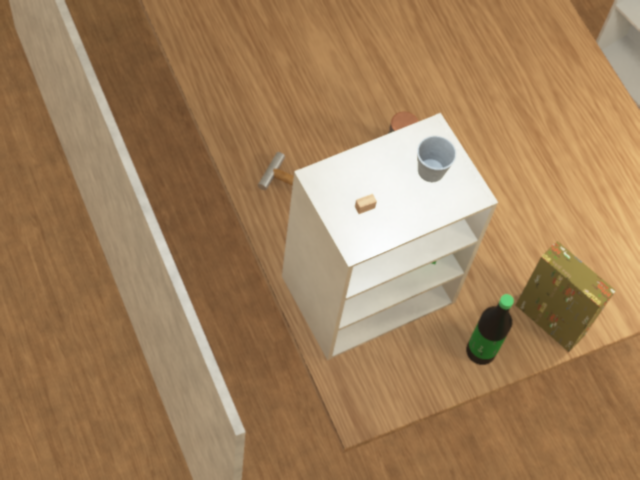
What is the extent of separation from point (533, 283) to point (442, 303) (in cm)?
24.3

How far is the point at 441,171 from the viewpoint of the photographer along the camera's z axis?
2.586m

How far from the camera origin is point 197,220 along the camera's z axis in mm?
3947

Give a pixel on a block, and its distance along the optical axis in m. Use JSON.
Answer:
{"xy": [365, 203], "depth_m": 2.572}

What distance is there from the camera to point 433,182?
264.5 cm

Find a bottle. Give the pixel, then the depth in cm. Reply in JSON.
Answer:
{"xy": [490, 332], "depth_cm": 285.5}

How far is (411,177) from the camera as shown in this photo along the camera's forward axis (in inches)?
104.27

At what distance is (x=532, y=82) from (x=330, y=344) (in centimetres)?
103.6

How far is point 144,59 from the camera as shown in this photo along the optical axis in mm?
4221

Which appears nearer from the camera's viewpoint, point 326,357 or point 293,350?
point 326,357

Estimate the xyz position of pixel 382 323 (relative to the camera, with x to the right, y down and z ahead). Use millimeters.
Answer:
(155, 207, 3038)

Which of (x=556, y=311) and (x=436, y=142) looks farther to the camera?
(x=556, y=311)

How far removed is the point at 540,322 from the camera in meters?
3.064

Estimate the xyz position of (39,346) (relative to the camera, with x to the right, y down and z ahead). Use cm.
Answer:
(-84.9, 32.2, 370.4)

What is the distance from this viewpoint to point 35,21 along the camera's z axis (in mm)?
3486

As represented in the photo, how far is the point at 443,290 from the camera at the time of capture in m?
3.094

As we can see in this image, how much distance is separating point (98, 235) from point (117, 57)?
2.355 ft

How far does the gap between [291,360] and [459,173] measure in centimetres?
126.3

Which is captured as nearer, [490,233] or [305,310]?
[305,310]
